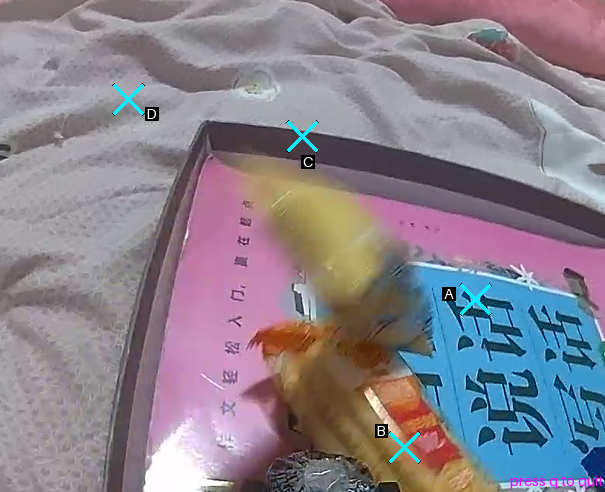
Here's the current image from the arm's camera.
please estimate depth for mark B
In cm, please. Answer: 12.5 cm
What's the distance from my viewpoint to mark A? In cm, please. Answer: 22.2 cm
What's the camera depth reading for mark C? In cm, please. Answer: 24.8 cm
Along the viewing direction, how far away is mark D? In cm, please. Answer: 27.5 cm
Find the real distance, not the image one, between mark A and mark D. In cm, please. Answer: 23.2 cm
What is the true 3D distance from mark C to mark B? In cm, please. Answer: 17.1 cm
